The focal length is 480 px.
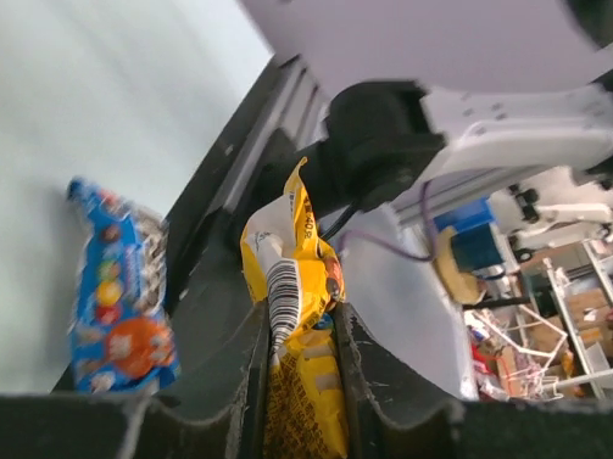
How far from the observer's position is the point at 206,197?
1.219 ft

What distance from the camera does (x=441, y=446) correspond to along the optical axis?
0.105 feet

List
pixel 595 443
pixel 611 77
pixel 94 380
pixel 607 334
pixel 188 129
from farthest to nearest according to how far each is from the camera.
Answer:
1. pixel 607 334
2. pixel 611 77
3. pixel 188 129
4. pixel 94 380
5. pixel 595 443

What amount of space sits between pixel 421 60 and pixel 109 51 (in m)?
0.448

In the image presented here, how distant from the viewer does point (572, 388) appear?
3.776 meters

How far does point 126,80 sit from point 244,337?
0.941ft

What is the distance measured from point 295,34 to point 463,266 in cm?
53.9

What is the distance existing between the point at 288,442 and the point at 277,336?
26mm

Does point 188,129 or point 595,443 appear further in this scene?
point 188,129

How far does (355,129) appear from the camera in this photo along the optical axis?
1.184ft

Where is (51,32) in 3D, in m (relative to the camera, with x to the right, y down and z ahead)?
(-0.155, -0.120, 0.296)

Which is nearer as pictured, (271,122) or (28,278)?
(28,278)

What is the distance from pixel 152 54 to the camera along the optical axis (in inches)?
15.02

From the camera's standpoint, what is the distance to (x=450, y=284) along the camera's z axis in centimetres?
89.2

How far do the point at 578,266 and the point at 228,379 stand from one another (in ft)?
15.925

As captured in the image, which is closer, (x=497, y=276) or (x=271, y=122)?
(x=271, y=122)

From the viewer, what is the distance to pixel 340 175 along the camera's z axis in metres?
0.369

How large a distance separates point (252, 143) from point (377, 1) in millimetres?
302

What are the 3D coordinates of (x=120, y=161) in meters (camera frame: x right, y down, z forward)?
(-0.117, -0.043, 0.301)

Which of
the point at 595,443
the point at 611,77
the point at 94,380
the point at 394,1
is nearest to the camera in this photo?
the point at 595,443

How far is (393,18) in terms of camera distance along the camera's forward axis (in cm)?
63.3

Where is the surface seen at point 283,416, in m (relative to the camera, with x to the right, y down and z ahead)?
(-0.005, 0.037, 0.093)

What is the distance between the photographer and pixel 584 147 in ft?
1.368
